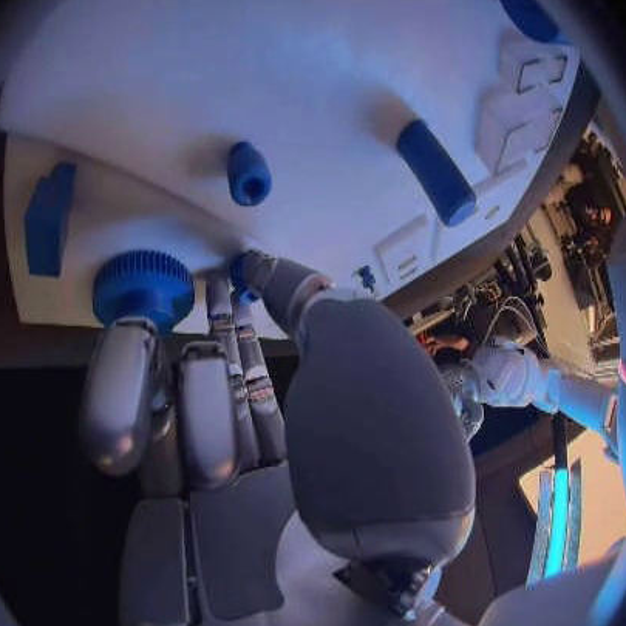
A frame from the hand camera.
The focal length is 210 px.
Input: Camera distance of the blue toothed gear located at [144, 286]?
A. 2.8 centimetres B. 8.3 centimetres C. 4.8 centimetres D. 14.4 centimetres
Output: B. 8.3 centimetres
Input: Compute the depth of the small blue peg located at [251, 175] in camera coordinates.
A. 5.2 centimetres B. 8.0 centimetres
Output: A. 5.2 centimetres
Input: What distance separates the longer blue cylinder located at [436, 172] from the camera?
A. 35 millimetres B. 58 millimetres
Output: B. 58 millimetres
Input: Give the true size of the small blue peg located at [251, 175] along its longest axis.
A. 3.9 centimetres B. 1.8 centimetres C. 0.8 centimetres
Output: B. 1.8 centimetres
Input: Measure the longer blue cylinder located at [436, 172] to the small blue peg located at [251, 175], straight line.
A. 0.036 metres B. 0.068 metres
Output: B. 0.068 metres
